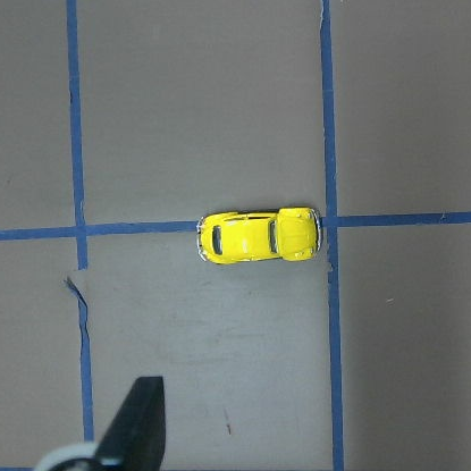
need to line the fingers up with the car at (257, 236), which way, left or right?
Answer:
left
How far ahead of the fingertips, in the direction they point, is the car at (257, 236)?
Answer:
0.300m
